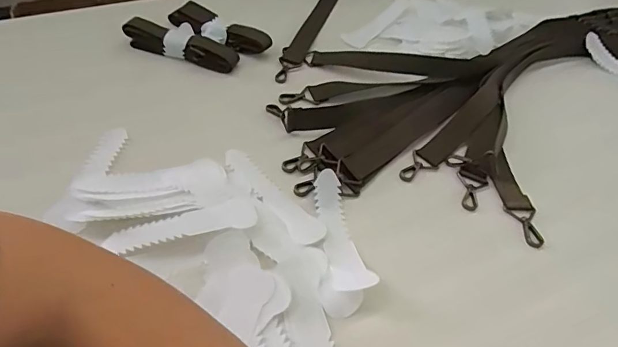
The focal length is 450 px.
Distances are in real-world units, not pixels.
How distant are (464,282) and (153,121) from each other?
18.76 inches

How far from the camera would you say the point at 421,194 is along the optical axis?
2.116 ft

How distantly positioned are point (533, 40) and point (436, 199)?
1.487 ft

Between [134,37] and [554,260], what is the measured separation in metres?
0.697

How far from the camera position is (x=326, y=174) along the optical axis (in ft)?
1.959

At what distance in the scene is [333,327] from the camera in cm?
49.0

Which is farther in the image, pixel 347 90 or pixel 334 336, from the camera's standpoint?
pixel 347 90

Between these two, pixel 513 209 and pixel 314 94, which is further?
pixel 314 94

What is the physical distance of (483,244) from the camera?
60.0 centimetres

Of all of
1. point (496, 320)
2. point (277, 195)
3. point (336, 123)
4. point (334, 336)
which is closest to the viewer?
point (334, 336)

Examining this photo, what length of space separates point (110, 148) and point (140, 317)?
41.3 cm

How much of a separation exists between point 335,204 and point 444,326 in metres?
0.185

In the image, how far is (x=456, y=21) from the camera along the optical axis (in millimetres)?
891

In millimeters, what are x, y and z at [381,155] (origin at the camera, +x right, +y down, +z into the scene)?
(101, -27, 661)

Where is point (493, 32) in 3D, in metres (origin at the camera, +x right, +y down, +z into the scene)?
(0.340, -0.264, 0.881)

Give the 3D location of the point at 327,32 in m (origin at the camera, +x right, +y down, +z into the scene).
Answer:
(0.033, -0.274, 0.877)

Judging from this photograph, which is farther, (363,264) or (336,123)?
(336,123)

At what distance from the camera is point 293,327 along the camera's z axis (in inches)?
18.81

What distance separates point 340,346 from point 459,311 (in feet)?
0.490

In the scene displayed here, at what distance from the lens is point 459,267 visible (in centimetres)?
57.2

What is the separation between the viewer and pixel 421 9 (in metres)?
0.925

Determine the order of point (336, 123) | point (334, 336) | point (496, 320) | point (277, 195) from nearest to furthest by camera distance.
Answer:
point (334, 336) → point (496, 320) → point (277, 195) → point (336, 123)

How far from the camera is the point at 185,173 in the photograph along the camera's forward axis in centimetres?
57.9
